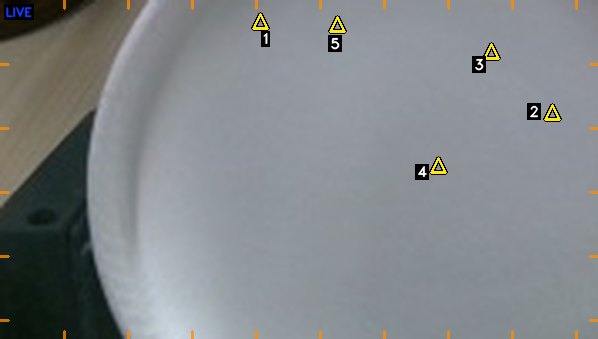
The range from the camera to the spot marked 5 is 68 mm.
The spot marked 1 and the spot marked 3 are 22 mm apart.
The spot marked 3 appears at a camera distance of 67 mm.
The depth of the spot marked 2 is 69 mm.
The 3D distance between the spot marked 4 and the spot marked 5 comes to 17 mm.
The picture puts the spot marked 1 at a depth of 68 mm.
